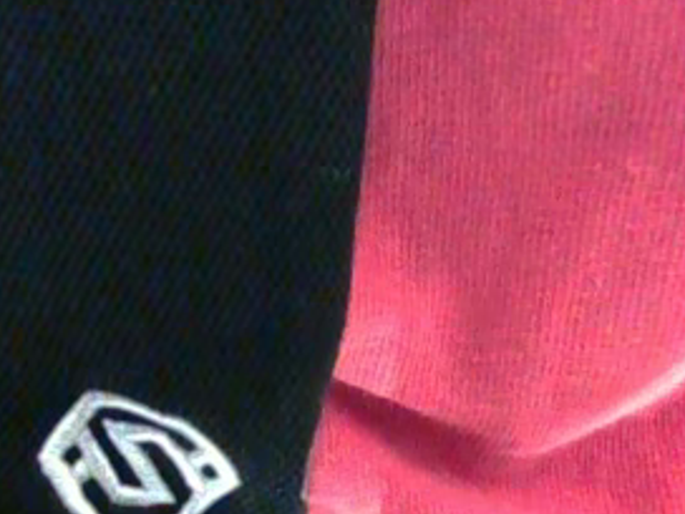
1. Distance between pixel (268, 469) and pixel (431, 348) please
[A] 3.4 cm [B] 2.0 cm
[B] 2.0 cm
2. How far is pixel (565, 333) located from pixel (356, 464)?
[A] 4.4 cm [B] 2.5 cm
[B] 2.5 cm
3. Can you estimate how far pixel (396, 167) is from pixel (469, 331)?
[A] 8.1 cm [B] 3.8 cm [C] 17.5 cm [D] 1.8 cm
[D] 1.8 cm
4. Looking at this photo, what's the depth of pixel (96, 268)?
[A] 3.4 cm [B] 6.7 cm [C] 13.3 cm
[B] 6.7 cm
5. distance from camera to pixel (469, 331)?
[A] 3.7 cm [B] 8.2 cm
[B] 8.2 cm
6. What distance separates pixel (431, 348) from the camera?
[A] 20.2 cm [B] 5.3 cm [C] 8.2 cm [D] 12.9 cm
[C] 8.2 cm
